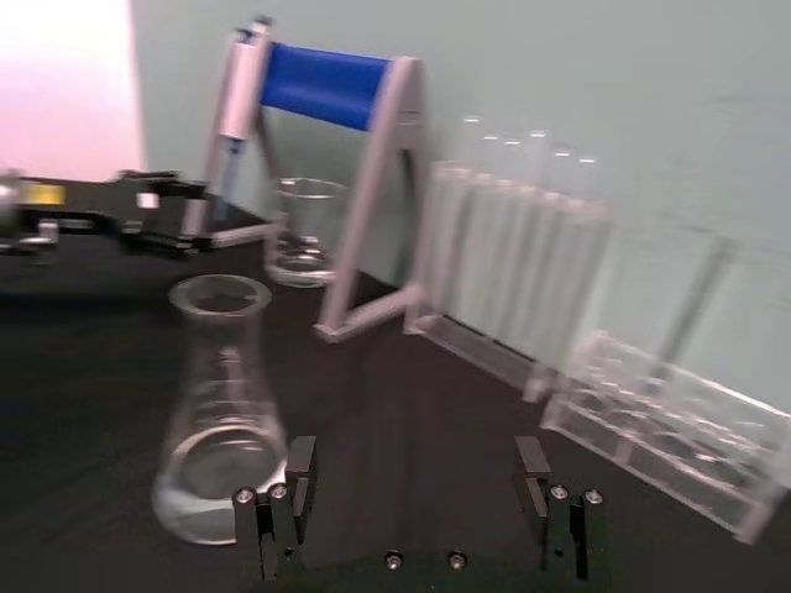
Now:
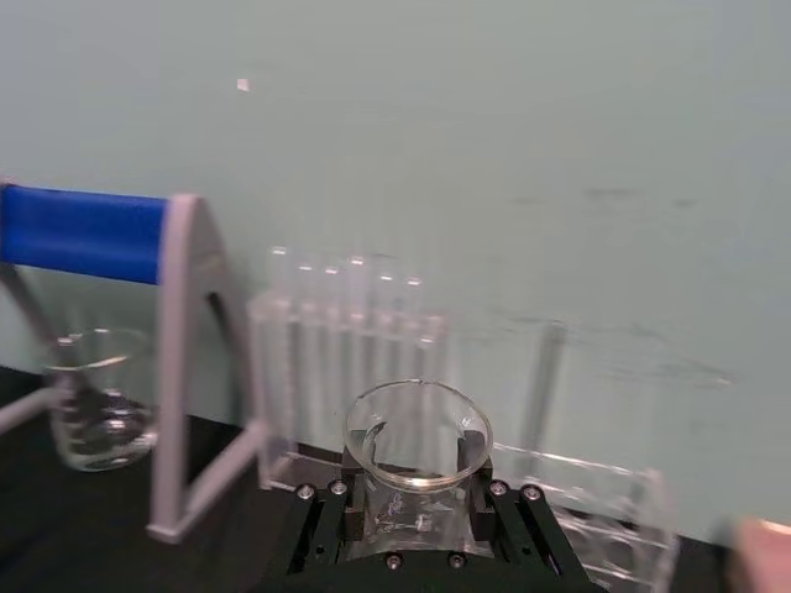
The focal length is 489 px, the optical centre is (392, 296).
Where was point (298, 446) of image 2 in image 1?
[443, 313]
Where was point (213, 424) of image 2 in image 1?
[376, 282]
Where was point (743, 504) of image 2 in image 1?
out of view
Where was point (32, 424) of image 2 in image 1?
[252, 245]
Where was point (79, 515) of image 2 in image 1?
[272, 306]
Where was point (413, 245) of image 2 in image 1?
[597, 136]
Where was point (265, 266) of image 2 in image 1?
[454, 143]
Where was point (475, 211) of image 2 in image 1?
[671, 106]
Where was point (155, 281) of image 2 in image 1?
[365, 128]
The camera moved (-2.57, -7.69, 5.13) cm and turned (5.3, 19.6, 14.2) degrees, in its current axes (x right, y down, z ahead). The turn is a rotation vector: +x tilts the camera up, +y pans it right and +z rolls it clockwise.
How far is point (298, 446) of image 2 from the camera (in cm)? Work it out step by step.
Same point in image 1: (443, 313)
Lens distortion: small
Corrected for the turn = (443, 313) rotated by (-5.3, -19.6, -14.2) degrees = (283, 367)
Parallax in y = 367 - 446 = -79 px
Pixels from centre = 367 - 296 = 71 px
Depth = (focal length * move down - pixels from centre * move ahead) / parallax = (489 * (-7.69) - 71 * 5.13) / (-79) = (-3760.41 - 364.23) / (-79) = -4124.64 / (-79) = 52.2 cm
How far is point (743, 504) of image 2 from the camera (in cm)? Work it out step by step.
Same point in image 1: out of view, so can't triangulate
Depth by eye ~ 39.1 cm
